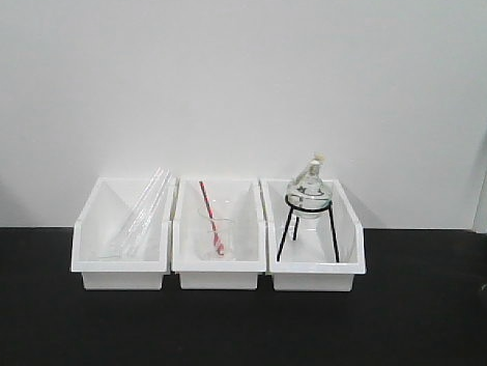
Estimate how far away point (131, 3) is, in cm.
88.1
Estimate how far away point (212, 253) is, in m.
0.964
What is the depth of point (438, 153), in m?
0.996
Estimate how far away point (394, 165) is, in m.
0.998
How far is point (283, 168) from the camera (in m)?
0.997
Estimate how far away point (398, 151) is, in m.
0.989
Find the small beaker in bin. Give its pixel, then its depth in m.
(224, 226), 1.001 m
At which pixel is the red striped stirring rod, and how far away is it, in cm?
(220, 247), 96.0 cm
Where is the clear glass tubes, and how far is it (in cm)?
(144, 216), 99.8 cm
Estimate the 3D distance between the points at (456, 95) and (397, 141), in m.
0.131
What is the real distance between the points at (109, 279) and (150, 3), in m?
0.475
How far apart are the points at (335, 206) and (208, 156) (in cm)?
25.8
